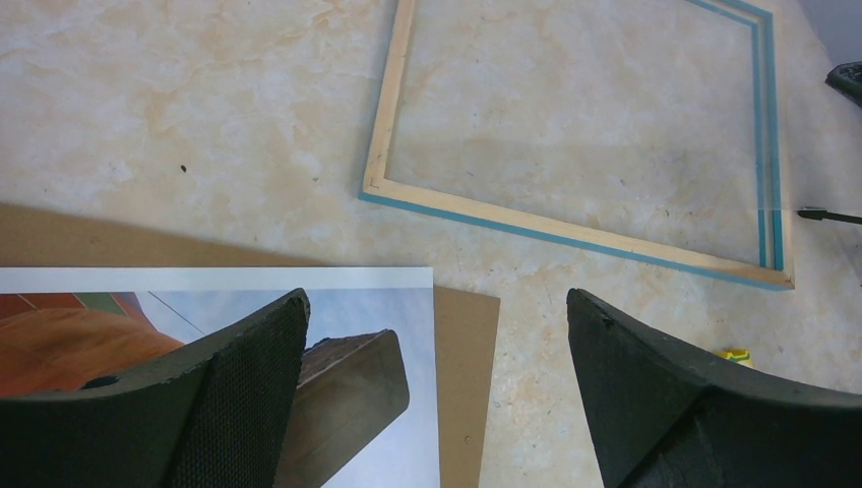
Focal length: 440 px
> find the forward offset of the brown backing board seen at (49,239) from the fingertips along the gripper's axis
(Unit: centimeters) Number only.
10.3
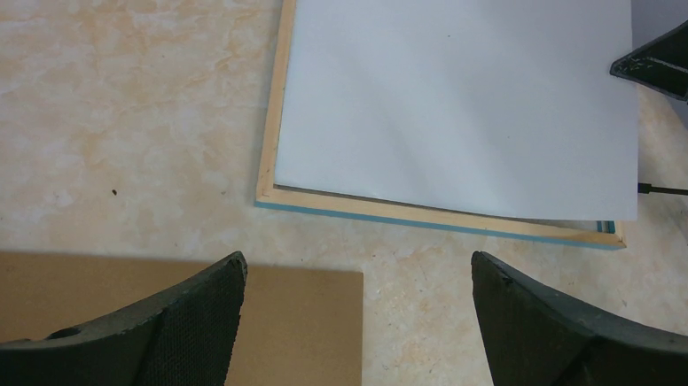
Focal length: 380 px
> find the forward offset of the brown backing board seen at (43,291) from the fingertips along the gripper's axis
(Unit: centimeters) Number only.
6.7
